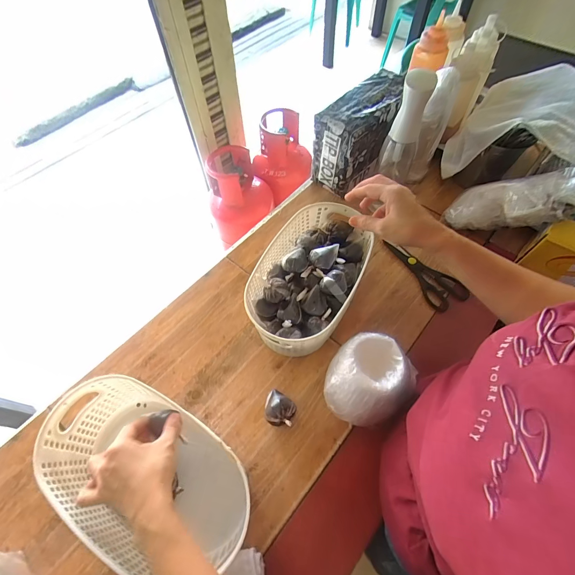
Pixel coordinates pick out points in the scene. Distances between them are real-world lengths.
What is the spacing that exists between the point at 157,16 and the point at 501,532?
4.707ft

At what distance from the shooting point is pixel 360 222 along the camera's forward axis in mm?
463

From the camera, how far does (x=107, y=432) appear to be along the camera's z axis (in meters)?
0.503

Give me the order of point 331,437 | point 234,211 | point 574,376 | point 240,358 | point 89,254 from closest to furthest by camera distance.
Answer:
point 574,376, point 331,437, point 240,358, point 234,211, point 89,254

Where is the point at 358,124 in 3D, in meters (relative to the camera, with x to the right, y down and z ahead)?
(0.140, -0.320, 0.620)

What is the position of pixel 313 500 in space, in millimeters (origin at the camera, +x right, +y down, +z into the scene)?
(37, 306, 455)

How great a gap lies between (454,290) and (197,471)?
0.553m

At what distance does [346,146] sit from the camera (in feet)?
2.080

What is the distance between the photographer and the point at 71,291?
1.984 metres

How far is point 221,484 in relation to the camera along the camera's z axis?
18.14 inches

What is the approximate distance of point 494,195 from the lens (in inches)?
24.68

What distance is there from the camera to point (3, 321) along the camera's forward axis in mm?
1872

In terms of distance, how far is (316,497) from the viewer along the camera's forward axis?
1.497 feet

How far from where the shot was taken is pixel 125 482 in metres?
0.338

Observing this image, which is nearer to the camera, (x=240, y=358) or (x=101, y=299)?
(x=240, y=358)

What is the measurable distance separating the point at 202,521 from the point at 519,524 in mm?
399

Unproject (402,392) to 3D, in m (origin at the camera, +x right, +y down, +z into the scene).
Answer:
(0.158, 0.144, 0.436)

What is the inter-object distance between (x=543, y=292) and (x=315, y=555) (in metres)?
0.449

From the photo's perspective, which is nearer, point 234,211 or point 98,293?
point 234,211

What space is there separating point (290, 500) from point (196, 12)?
1499 mm

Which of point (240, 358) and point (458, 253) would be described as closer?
point (458, 253)

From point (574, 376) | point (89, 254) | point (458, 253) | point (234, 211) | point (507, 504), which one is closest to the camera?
point (507, 504)

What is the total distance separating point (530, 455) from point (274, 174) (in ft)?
4.754
